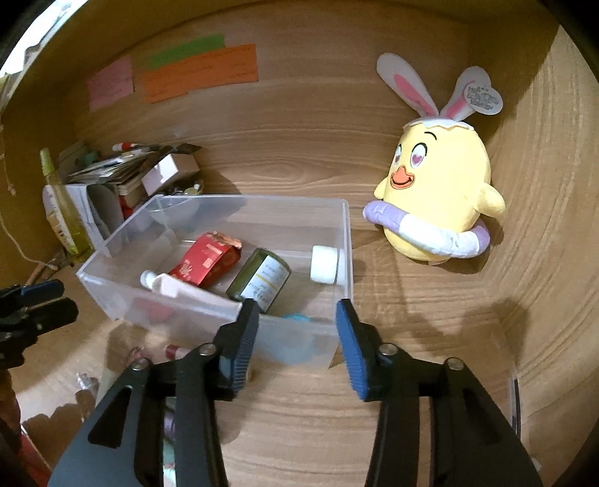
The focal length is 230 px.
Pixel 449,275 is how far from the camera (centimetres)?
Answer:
24.6 centimetres
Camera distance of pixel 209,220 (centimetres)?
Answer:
28.5 centimetres
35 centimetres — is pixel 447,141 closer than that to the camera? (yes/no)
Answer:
Yes
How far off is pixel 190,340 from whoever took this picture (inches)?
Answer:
7.2 inches
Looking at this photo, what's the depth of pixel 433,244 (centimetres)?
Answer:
18.8 centimetres
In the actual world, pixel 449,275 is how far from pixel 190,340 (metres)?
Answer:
0.303 metres
